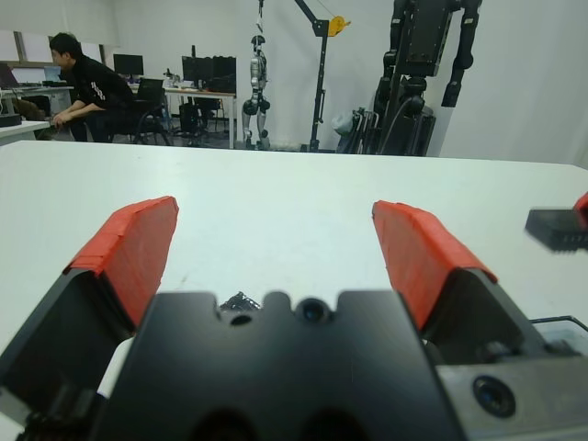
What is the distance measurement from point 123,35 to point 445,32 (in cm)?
329.9

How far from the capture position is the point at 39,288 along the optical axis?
0.211 metres

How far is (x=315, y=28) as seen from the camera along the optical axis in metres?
2.070

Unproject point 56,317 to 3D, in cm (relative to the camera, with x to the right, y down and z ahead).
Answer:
(-4.9, 1.9, 6.1)

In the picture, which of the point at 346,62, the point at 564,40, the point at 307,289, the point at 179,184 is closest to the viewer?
the point at 307,289

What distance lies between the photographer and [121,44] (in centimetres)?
311.2

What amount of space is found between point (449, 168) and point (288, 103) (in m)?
2.421

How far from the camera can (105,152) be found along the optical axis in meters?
0.586

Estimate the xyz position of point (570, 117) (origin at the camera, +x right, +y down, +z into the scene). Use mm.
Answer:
(2257, -876, 2031)

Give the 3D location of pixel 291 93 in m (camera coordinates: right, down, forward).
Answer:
(0.149, -1.352, 2.711)

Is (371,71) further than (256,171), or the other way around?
(371,71)

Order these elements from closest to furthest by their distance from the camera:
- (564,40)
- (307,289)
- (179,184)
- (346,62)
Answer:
(307,289)
(179,184)
(564,40)
(346,62)

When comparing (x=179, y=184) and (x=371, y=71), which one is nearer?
(x=179, y=184)

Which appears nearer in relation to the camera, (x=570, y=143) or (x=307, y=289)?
(x=307, y=289)

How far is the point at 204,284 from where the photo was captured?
0.233 metres

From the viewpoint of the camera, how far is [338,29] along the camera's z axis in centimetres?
211.1

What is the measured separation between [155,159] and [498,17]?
2667mm

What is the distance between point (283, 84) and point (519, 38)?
1860 mm

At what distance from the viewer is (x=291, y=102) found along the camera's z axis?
2.750 m

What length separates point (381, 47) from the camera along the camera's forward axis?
250.9 cm

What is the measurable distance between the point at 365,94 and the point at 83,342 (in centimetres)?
309.1

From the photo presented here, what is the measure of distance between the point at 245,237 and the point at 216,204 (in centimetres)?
10.5

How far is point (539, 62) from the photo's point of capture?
1949 mm
